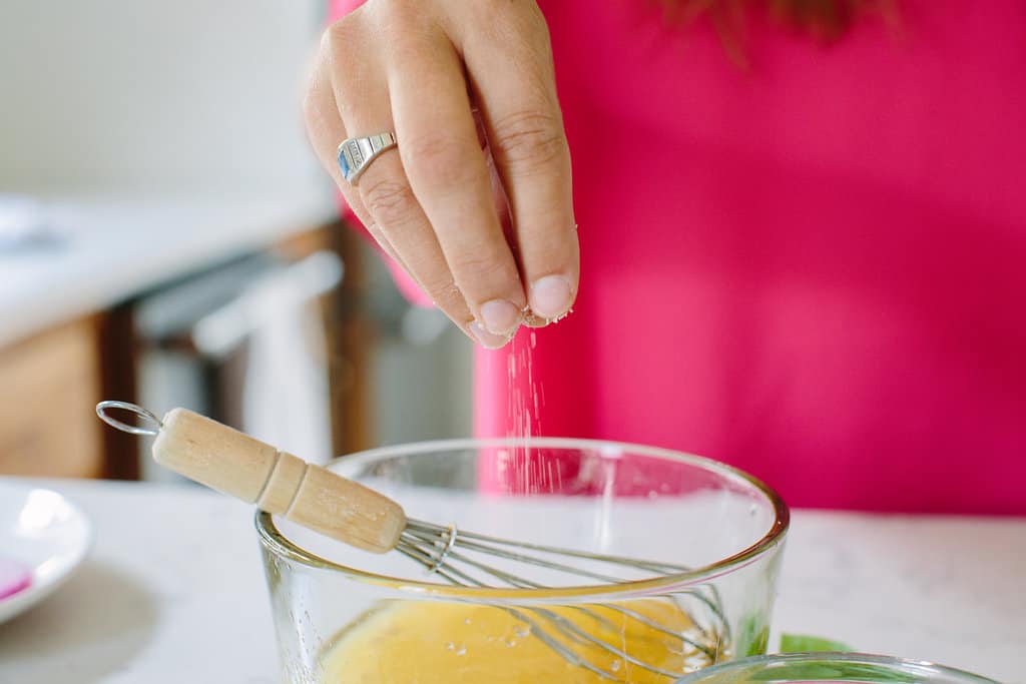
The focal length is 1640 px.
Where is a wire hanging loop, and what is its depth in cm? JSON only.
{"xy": [130, 410], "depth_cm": 50.3}
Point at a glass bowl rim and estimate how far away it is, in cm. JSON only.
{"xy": [546, 593], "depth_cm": 45.2}
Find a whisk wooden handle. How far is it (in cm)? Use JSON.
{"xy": [279, 482], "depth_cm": 50.2}
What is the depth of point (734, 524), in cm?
57.1
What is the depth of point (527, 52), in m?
0.541
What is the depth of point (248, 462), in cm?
49.7
